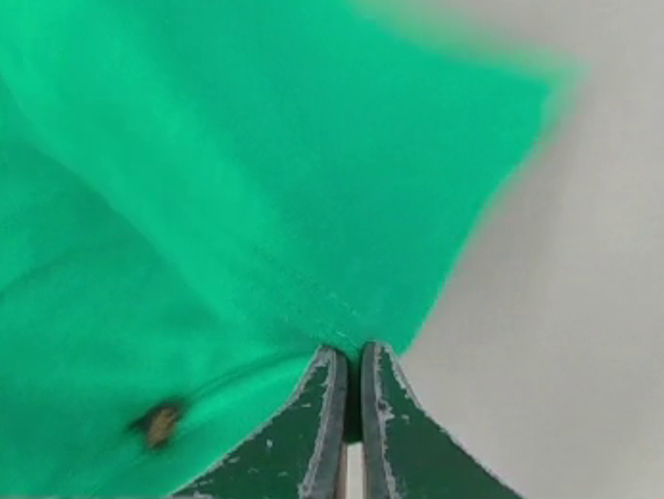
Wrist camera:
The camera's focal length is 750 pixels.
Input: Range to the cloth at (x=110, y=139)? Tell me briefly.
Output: The cloth at (x=110, y=139) appears at a camera distance of 9.3 inches.
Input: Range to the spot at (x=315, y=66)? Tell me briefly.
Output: The spot at (x=315, y=66) appears at a camera distance of 10.2 inches.
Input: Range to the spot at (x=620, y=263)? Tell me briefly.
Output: The spot at (x=620, y=263) appears at a camera distance of 11.4 inches.
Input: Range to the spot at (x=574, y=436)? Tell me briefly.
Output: The spot at (x=574, y=436) appears at a camera distance of 11.3 inches.
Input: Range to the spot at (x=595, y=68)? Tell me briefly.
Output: The spot at (x=595, y=68) appears at a camera distance of 11.2 inches.
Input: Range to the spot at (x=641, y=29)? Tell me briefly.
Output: The spot at (x=641, y=29) appears at a camera distance of 11.3 inches.
